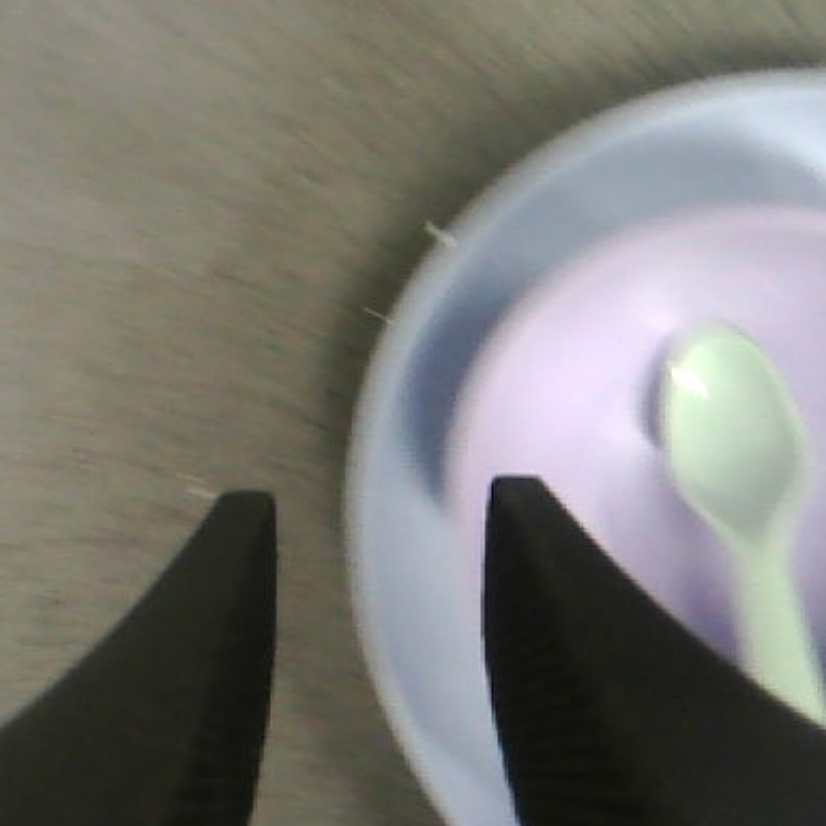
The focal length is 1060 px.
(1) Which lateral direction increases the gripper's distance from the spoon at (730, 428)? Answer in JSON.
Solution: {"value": "left"}
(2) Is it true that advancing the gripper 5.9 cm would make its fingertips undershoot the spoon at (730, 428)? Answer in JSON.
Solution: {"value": true}
